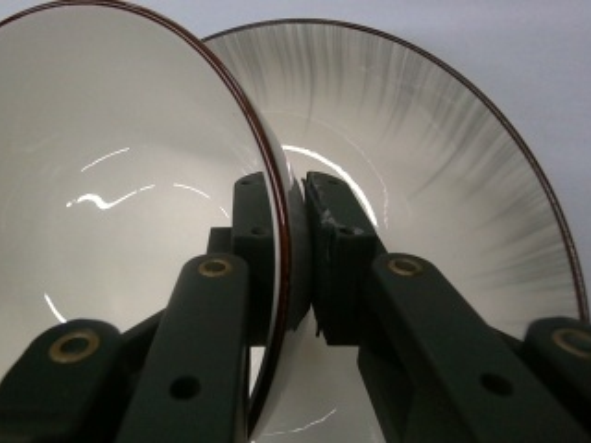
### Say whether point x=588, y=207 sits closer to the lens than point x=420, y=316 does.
No.

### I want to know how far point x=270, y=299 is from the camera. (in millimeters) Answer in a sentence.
From the viewpoint of this photo, point x=270, y=299 is 81 millimetres away.

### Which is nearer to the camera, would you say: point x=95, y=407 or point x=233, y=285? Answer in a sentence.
Between point x=233, y=285 and point x=95, y=407, the nearer to the camera turns out to be point x=95, y=407.

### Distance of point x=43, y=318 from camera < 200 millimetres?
Yes.

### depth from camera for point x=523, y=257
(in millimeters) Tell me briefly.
The image puts point x=523, y=257 at a depth of 91 millimetres.

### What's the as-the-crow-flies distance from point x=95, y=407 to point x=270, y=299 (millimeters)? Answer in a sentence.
The segment joining point x=95, y=407 and point x=270, y=299 has a length of 39 millimetres.

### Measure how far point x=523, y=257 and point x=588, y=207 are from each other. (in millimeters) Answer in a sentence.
Measured in 3D, the distance from point x=523, y=257 to point x=588, y=207 is 34 millimetres.

